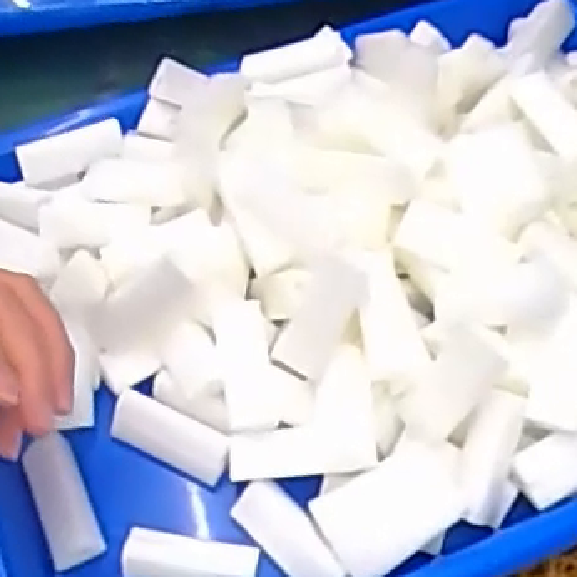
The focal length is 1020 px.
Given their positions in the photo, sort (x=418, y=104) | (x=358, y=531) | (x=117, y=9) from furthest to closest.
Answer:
(x=117, y=9) > (x=418, y=104) > (x=358, y=531)

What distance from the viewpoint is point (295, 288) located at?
0.388 meters

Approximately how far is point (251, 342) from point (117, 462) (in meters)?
0.068

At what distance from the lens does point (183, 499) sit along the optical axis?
382 mm

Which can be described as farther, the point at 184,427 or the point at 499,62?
the point at 499,62

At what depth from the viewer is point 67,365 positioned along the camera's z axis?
1.099 feet

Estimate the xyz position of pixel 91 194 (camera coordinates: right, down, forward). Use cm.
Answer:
(-8.3, -3.9, 42.8)

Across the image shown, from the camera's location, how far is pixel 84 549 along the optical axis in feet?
1.208

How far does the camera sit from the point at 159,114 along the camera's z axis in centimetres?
44.3

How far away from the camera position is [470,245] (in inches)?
15.26

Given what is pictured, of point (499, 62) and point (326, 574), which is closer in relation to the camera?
point (326, 574)

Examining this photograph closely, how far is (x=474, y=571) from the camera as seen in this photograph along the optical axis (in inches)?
13.73

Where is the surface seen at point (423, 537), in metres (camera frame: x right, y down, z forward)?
(0.045, 0.082, 0.350)

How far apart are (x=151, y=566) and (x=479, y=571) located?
0.110 m

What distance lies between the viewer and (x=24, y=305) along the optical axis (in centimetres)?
33.1

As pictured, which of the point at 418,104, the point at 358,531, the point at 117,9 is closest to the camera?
the point at 358,531

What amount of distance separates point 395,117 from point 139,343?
5.26 inches

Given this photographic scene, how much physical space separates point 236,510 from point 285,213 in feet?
0.369

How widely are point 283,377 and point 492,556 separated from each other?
9.7 cm

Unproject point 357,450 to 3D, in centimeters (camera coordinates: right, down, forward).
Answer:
(2.4, 5.7, 37.0)

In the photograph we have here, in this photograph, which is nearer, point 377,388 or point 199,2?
point 377,388

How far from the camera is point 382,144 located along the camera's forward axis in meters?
0.392

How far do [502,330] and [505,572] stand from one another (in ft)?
0.265
